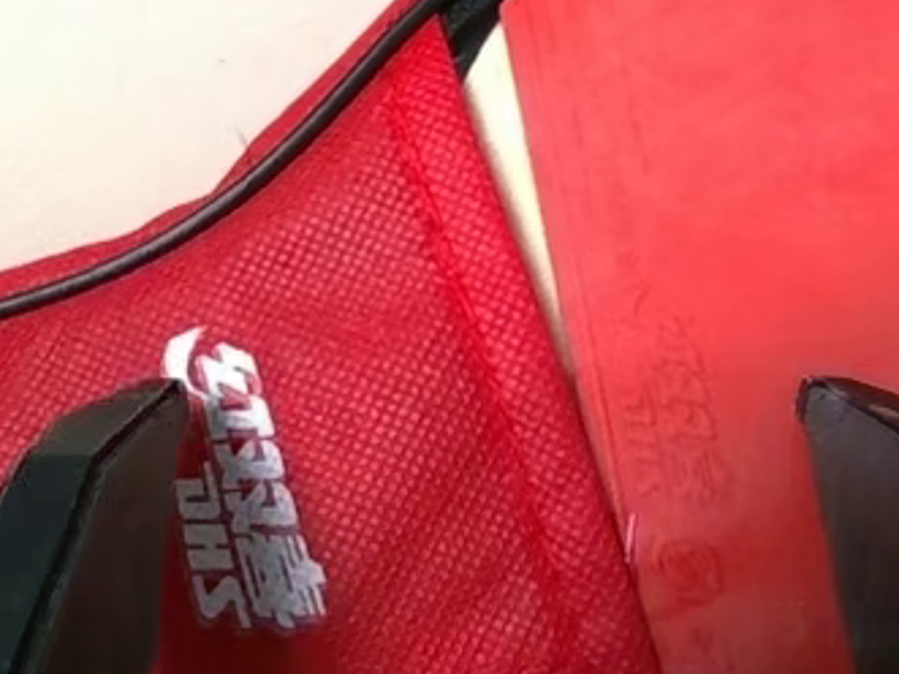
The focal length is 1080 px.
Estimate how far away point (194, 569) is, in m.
0.117
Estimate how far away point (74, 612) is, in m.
0.084
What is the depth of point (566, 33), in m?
0.130
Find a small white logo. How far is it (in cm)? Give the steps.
Pixel: (253, 572)
Opposite edges: (176, 337), (273, 628)
Size in pixels = sqrt((273 - 176)^2 + (628 - 337)^2) = 307 px
Actual size ≈ 3.6 cm
Depth = focal length * actual size / size in pixels = 1080 * 3.6 / 307 = 12.7 cm
